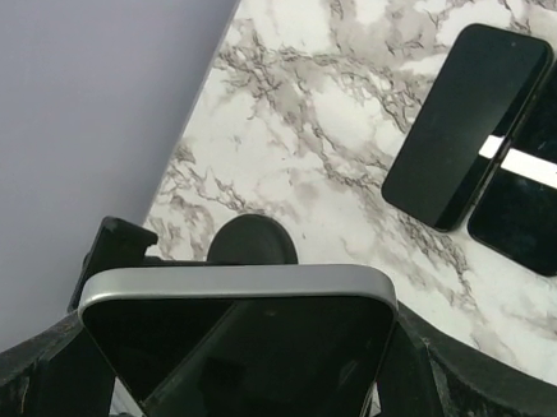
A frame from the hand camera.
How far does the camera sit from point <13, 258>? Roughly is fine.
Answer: 58 cm.
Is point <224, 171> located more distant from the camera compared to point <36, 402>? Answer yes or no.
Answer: Yes.
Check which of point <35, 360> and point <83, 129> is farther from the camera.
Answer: Point <83, 129>.
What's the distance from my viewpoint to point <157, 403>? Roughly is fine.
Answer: 14 cm.
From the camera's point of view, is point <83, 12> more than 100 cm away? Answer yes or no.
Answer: No.
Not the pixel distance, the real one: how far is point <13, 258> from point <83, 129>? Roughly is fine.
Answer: 18 cm.
